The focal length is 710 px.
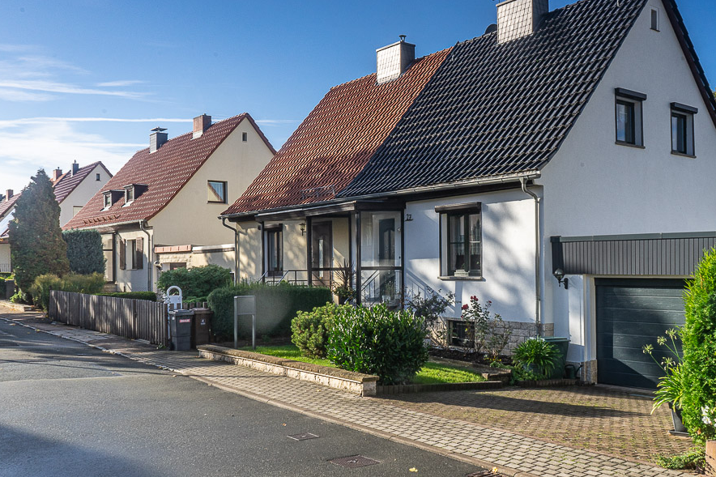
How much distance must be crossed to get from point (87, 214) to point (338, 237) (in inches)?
955

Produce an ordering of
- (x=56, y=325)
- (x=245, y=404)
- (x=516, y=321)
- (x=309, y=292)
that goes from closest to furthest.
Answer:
(x=245, y=404), (x=516, y=321), (x=309, y=292), (x=56, y=325)

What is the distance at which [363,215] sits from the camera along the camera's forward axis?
1930cm

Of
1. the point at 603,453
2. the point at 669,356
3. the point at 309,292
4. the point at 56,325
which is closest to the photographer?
the point at 603,453

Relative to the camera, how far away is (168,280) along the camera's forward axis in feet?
65.9

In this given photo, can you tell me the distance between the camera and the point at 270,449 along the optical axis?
7.96m

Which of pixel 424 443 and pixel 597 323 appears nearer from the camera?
pixel 424 443

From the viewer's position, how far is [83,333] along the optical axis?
21152 mm

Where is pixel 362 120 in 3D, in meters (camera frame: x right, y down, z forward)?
(0.14, -3.81, 22.79)

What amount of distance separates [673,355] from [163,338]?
11436 mm

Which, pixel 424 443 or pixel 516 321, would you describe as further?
pixel 516 321

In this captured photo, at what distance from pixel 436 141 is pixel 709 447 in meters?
12.2

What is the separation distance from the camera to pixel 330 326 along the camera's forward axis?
13445 millimetres

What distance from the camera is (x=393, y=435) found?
341 inches

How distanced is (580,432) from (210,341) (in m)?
10.5

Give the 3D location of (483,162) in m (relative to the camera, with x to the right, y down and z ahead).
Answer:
(2.82, -1.71, 15.85)

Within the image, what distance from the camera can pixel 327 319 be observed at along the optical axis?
13.8m

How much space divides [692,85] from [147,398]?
15701 mm

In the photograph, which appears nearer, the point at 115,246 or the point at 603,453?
the point at 603,453

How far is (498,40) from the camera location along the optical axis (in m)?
19.6

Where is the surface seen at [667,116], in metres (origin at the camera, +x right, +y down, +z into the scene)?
(7.83, -3.09, 17.87)

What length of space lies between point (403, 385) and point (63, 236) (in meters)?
24.8

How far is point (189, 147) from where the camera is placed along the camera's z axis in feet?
116
